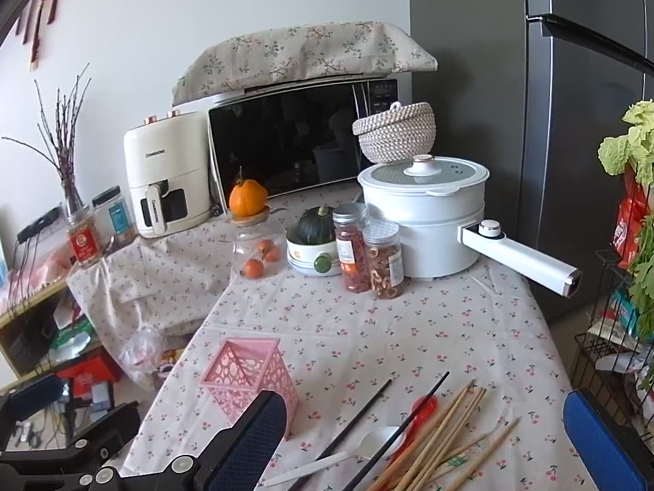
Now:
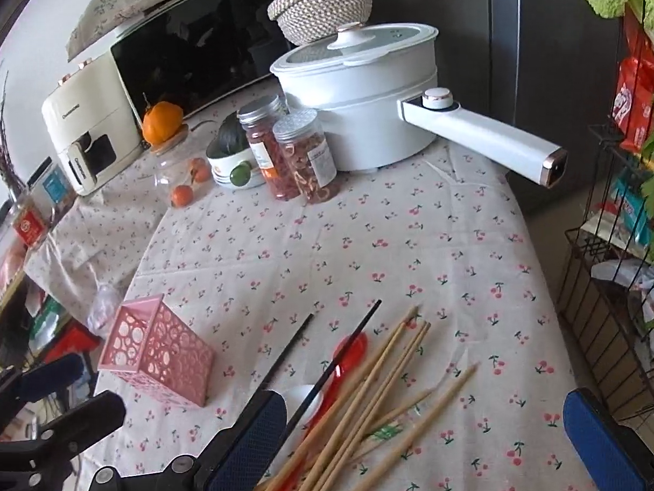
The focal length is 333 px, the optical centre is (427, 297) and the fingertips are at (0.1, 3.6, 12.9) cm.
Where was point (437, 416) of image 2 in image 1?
[493, 450]
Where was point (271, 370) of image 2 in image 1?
[356, 417]
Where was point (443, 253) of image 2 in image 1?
[490, 344]
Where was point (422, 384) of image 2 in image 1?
[480, 430]
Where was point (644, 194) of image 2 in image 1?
[630, 295]
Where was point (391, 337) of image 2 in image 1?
[456, 398]
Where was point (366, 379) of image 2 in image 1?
[439, 426]
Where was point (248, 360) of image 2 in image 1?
[333, 408]
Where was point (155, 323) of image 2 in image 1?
[270, 360]
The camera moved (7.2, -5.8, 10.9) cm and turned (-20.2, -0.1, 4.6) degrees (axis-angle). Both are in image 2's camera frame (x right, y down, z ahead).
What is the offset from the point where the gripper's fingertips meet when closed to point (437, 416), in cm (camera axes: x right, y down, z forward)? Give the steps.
Same point in image 1: (493, 450)
Lens distortion: too large to triangulate
Depth ≈ 25.3 cm
Right of the camera ≈ 0.7 cm
Down from the camera ≈ 9.4 cm
From the fingertips = (right, down, depth) - fingertips = (0.7, 9.4, 25.3) - (0.1, 3.6, 12.9) = (0.6, 5.8, 12.4) cm
Would closing now pinch that exact spot? no
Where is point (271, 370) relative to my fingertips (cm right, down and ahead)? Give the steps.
Same point in image 1: (356, 417)
Lens distortion: too large to triangulate
Depth ≈ 28.4 cm
Right of the camera ≈ -14.7 cm
Down from the camera ≈ 6.8 cm
From the fingertips = (right, down, depth) - fingertips = (-14.7, 6.8, 28.4) - (0.1, 3.6, 12.9) = (-14.8, 3.2, 15.5) cm
Would closing now pinch that exact spot? no
